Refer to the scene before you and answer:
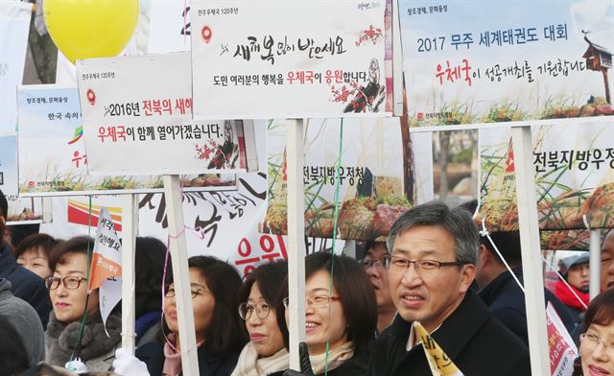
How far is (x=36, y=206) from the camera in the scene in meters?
6.87

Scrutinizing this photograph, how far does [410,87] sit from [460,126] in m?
0.24

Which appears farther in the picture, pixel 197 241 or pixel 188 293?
pixel 197 241

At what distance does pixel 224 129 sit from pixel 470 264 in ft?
4.10

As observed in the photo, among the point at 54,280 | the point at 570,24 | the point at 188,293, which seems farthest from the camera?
the point at 54,280

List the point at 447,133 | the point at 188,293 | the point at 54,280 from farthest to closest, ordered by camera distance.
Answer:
the point at 447,133 → the point at 54,280 → the point at 188,293

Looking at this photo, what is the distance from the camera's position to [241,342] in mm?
5195

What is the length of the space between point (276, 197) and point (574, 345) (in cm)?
187

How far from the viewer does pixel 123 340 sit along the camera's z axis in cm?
507

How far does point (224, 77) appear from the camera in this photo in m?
4.20

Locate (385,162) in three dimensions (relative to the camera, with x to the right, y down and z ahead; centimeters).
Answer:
(37, -12, 525)

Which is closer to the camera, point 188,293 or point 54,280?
point 188,293

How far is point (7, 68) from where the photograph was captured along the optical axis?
7.26m

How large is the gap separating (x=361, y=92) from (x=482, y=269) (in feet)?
4.77

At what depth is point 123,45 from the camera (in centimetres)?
586

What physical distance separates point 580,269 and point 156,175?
9.76 feet

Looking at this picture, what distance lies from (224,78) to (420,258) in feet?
3.32

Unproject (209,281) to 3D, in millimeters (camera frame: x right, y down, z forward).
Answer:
(-453, 435, 5223)

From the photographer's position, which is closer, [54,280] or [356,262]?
[356,262]

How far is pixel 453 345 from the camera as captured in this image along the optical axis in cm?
381

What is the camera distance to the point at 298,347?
404 centimetres

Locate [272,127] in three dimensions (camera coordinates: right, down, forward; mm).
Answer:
(-174, -311, 5723)

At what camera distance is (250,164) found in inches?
183
